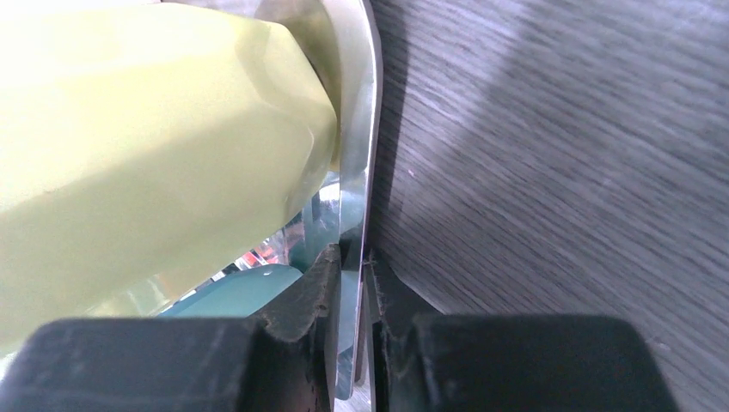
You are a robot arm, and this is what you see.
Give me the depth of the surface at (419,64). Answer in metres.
0.095 m

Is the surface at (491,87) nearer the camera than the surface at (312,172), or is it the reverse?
the surface at (491,87)

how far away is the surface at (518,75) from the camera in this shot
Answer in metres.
0.079 m

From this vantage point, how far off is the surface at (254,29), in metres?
0.099 m

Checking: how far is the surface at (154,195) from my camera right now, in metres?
0.079 m

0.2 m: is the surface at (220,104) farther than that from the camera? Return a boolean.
false

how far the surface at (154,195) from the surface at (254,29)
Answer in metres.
0.052 m

